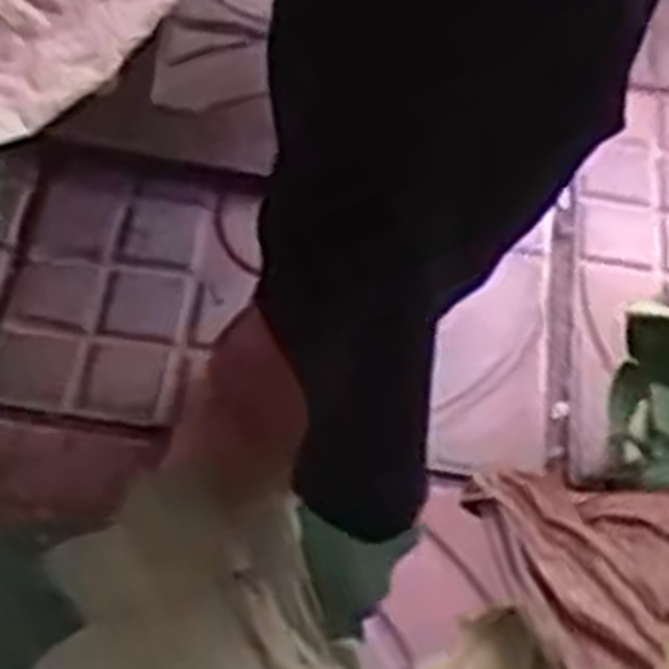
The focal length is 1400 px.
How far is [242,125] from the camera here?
2.533ft

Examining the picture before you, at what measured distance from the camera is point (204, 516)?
60.0cm

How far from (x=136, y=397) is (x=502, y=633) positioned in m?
0.414

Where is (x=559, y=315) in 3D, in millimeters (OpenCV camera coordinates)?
(129, -11, 805)

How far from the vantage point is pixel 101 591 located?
23.51 inches

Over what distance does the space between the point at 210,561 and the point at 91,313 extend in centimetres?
20.9

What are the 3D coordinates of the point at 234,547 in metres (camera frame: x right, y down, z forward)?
(-0.042, 0.090, 0.597)

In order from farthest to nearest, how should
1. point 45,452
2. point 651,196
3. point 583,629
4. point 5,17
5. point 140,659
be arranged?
point 651,196
point 45,452
point 140,659
point 583,629
point 5,17

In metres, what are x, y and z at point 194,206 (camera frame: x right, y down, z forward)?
(-0.079, -0.072, 0.782)

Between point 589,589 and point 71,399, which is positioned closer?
point 589,589

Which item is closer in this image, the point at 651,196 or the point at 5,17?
the point at 5,17

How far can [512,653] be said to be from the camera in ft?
1.140

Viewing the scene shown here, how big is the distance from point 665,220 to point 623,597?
53.5 centimetres

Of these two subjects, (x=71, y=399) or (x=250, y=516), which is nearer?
(x=250, y=516)

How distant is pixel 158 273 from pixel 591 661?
494 millimetres

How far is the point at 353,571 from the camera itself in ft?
1.967

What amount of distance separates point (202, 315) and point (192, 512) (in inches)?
7.12

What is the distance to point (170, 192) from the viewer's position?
78.2 centimetres

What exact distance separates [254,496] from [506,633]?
0.258m

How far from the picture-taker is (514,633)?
1.169ft

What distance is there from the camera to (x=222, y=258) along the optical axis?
78.1 centimetres

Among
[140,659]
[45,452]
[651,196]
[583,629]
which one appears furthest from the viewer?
[651,196]

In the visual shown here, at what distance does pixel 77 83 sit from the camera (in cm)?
26.8
